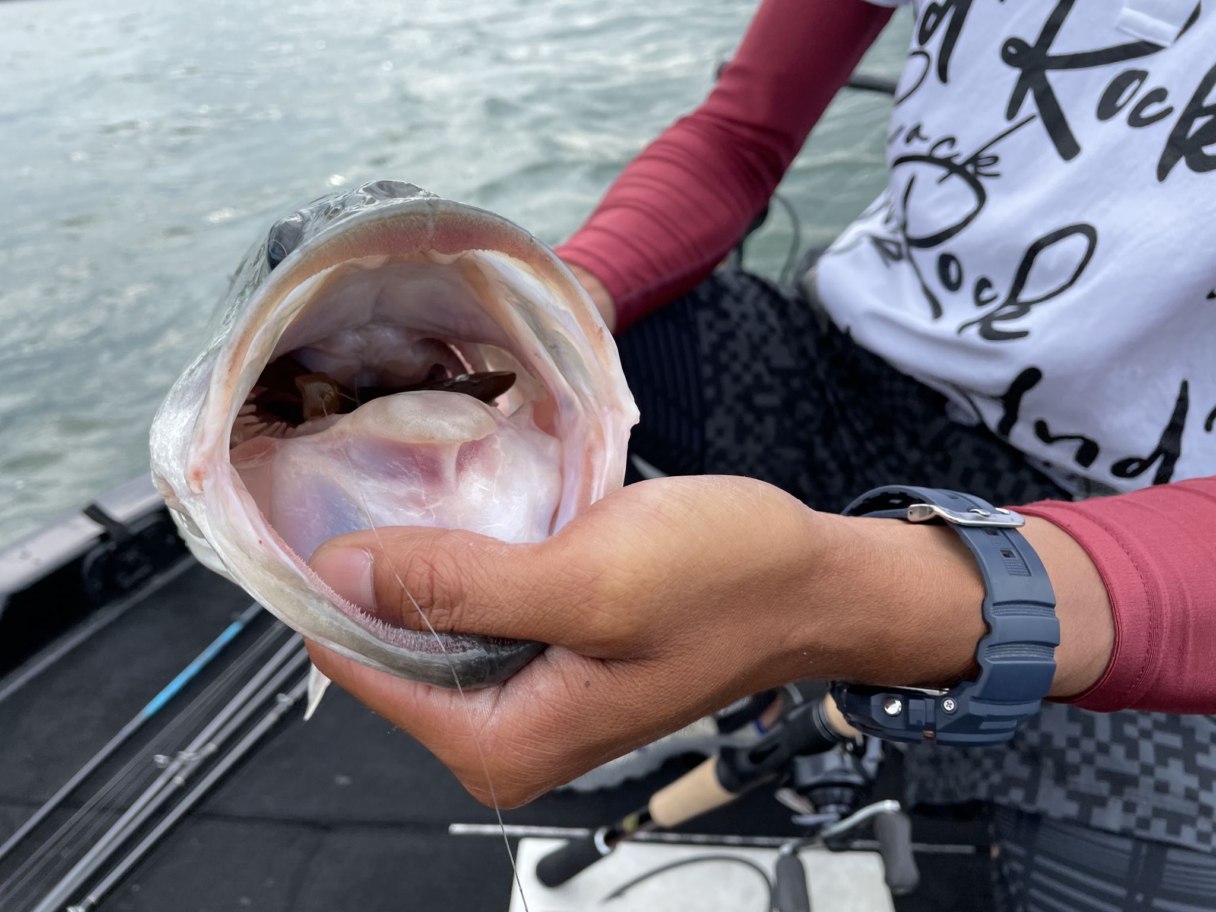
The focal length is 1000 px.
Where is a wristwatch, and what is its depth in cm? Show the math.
Pixel: (995, 651)
Edge pixels: (958, 743), (982, 500)
Size in pixels = √((982 − 958)² + (743 − 500)²) = 244 px
Physical size ≈ 6.7 cm
Distance from the camera = focal length × physical size ÷ size in pixels = 1000 × 6.7 ÷ 244 = 27.5 cm
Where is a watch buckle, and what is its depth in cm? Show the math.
Pixel: (967, 516)
Edge pixels: (908, 512), (1025, 521)
Size in pixels = √((1025 − 908)² + (521 − 512)²) = 117 px
Physical size ≈ 3.3 cm
Distance from the camera = focal length × physical size ÷ size in pixels = 1000 × 3.3 ÷ 117 = 28.2 cm
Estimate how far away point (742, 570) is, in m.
0.241
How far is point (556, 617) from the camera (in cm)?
22.9
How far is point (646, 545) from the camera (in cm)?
22.9
